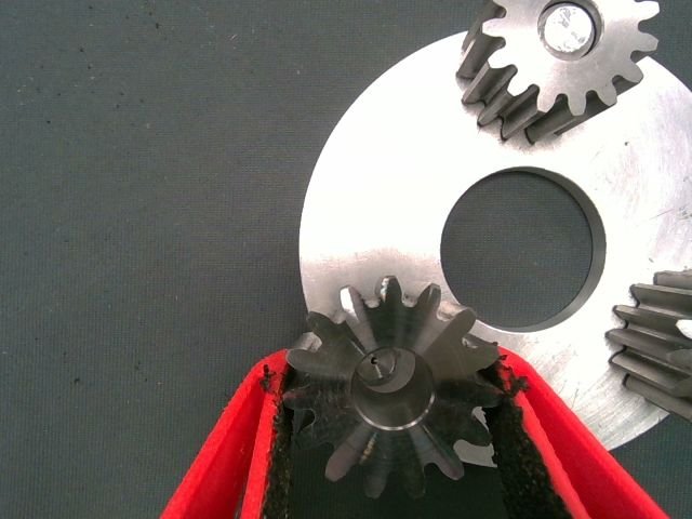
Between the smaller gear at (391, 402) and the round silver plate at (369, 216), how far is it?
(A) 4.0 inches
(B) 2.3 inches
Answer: B
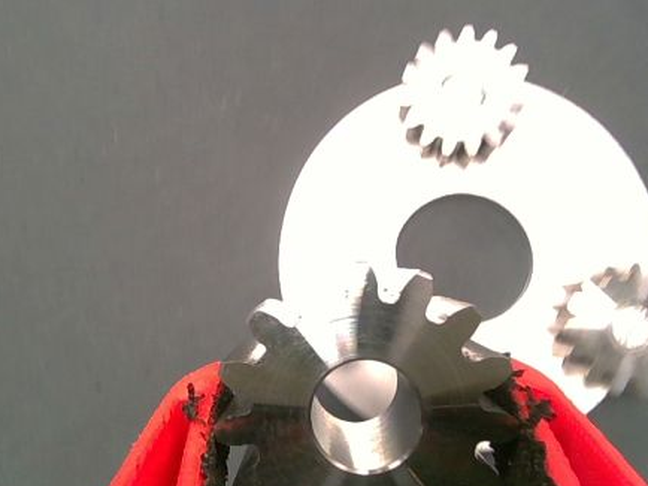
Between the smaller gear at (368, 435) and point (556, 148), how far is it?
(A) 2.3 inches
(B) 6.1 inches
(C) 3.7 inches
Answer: B
